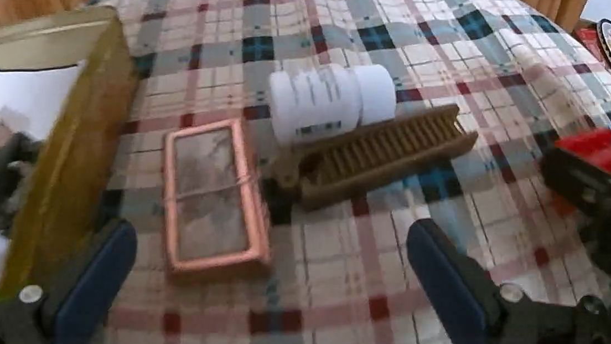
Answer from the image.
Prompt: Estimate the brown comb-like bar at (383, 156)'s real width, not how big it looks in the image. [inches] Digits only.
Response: 1.1

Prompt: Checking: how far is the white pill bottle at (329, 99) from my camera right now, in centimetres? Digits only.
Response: 14.2

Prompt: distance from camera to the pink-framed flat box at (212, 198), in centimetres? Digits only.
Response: 13.4

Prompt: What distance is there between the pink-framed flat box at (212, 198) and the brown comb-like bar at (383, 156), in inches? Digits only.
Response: 2.9

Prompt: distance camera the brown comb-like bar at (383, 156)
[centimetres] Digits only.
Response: 14.1

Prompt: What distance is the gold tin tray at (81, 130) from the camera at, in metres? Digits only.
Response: 0.136

